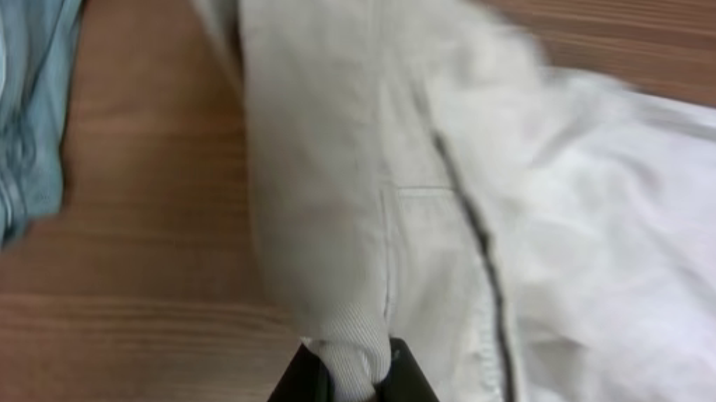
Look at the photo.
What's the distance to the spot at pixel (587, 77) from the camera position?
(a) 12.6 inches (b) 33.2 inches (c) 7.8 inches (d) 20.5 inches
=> a
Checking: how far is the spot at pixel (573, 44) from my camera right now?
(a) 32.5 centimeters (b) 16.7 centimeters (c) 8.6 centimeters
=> a
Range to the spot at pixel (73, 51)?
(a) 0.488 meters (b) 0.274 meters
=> b
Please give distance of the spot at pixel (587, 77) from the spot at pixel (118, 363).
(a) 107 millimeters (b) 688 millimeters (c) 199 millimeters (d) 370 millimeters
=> d
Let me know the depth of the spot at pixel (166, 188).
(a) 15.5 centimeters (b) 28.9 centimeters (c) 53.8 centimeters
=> b
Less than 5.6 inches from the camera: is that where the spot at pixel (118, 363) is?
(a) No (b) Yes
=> a
